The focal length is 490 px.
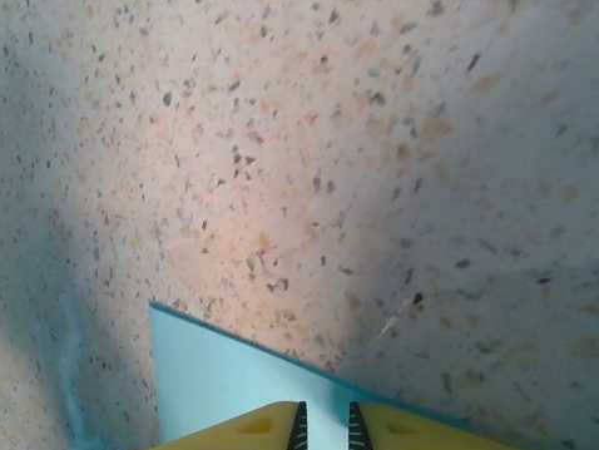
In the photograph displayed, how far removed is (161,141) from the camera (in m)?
0.124

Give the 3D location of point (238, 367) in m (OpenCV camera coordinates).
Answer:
(-0.014, 0.034, 0.117)

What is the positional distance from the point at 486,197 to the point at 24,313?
205mm

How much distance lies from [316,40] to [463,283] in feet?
0.161

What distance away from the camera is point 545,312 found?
0.068m

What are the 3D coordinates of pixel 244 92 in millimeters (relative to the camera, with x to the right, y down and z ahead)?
(-11, -27, 102)

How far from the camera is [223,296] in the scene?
117mm

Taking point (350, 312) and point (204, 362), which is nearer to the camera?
point (350, 312)

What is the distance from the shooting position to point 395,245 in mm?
83

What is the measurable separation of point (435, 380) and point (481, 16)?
5.7 centimetres

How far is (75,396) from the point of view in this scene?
187 millimetres

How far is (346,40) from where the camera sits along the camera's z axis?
8.4cm

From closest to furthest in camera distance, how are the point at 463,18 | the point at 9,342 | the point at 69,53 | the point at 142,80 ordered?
the point at 463,18 < the point at 142,80 < the point at 69,53 < the point at 9,342

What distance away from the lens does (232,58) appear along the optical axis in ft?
0.337

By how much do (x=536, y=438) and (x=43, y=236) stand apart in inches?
6.85

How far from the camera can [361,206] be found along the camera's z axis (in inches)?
3.40

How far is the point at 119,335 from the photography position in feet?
0.509

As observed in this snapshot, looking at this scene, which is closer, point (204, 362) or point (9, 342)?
point (204, 362)

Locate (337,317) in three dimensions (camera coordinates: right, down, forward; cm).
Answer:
(0.7, 1.8, 9.4)

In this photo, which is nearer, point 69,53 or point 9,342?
point 69,53

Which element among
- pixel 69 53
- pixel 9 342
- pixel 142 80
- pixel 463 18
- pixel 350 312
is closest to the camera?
pixel 463 18

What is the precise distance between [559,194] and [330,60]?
44mm

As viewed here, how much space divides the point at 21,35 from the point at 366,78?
0.141 metres
